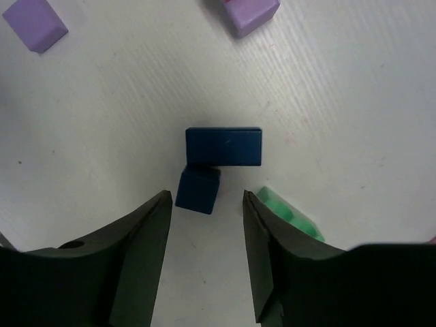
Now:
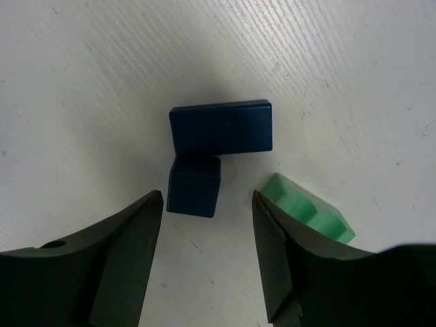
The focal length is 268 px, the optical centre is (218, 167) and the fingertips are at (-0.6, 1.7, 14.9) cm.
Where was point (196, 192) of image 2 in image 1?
[199, 191]
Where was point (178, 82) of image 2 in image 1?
[195, 109]
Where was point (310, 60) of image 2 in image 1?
[293, 101]
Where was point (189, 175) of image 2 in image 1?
[195, 177]
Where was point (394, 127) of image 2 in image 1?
[358, 157]
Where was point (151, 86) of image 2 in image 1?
[174, 110]
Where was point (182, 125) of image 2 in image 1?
[194, 140]
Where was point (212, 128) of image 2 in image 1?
[216, 144]
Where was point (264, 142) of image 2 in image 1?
[255, 158]
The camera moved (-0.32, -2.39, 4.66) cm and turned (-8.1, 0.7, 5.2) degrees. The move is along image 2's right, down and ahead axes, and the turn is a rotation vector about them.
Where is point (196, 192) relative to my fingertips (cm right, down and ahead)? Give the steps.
Match in image 1: (199, 191)
Lens distortion: small
Corrected for the turn = (199, 191) rotated by (8.1, -0.7, -5.2) degrees = (196, 155)
Shift in y = 155 − 192 = -37 px
Pixels from centre = 155 − 167 = -12 px
Depth = (focal length × move down − pixels from centre × move ahead) / shift = (268 × (-2.39) − (-12) × 4.66) / (-37) = (-640.52 − (-55.92)) / (-37) = -584.6 / (-37) = 15.8 cm
Right of the camera = (x − centre x) × depth / focal length = (196 − 218) × 15.8 / 268 = -1.3 cm
Down from the camera = (y − centre y) × depth / focal length = (192 − 167) × 15.8 / 268 = 1.5 cm
Offset = (right, down, depth) − fingertips = (-1.3, 1.5, 15.8) − (-0.6, 1.7, 14.9) = (-0.7, -0.2, 0.9) cm
Between the fingers? maybe
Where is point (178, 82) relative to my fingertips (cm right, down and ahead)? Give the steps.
Match in image 1: (195, 109)
Lens distortion: small
Corrected for the turn = (195, 109) rotated by (8.1, -0.7, -5.2) degrees = (184, 70)
Shift in y = 70 − 82 = -12 px
Pixels from centre = 70 − 167 = -97 px
Depth = (focal length × move down − pixels from centre × move ahead) / shift = (268 × (-2.39) − (-97) × 4.66) / (-12) = (-640.52 − (-452.02)) / (-12) = -188.5 / (-12) = 15.7 cm
Right of the camera = (x − centre x) × depth / focal length = (178 − 218) × 15.7 / 268 = -2.3 cm
Down from the camera = (y − centre y) × depth / focal length = (82 − 167) × 15.7 / 268 = -5.0 cm
Offset = (right, down, depth) − fingertips = (-2.3, -5.0, 15.7) − (-0.6, 1.7, 14.9) = (-1.7, -6.7, 0.8) cm
Between the fingers? no
